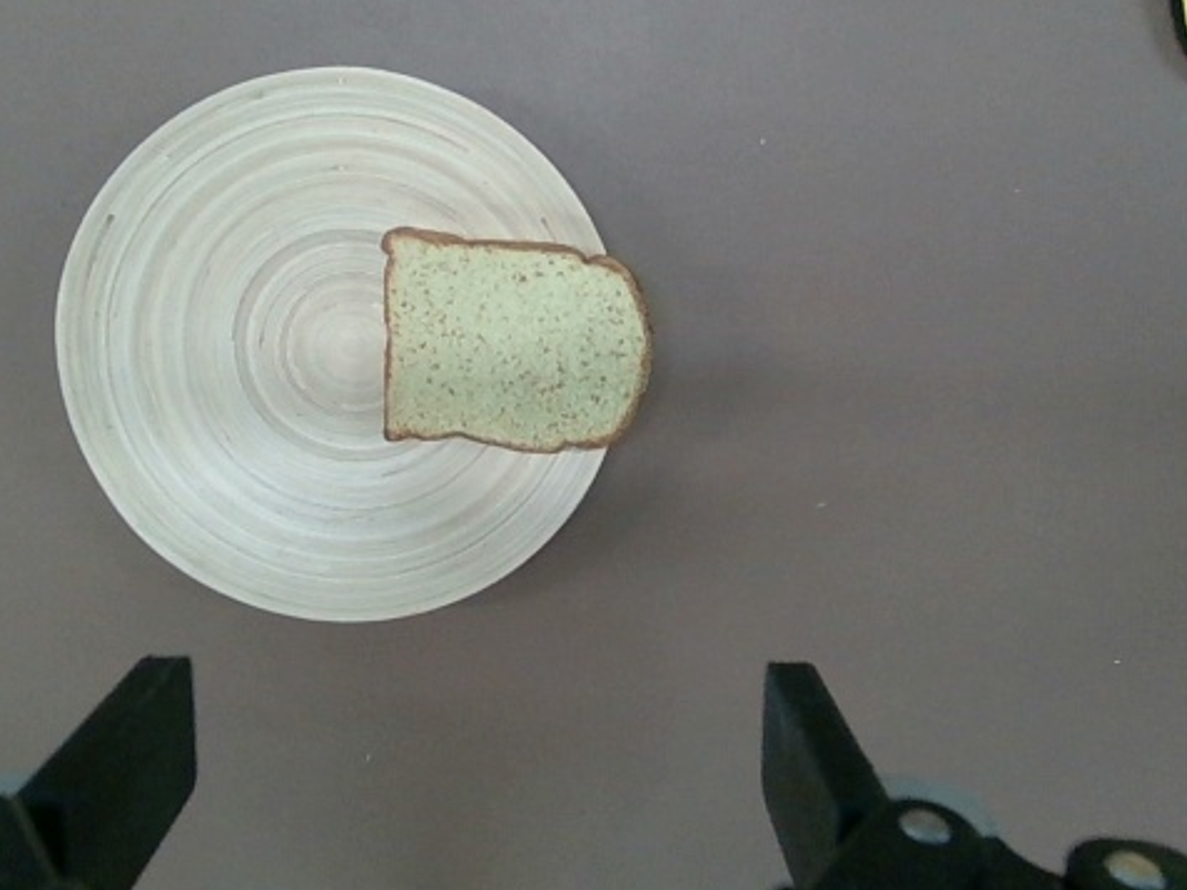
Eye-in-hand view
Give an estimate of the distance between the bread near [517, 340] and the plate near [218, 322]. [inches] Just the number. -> 6.7
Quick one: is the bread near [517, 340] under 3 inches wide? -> Nope
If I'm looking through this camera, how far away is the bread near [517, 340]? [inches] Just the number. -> 19.8
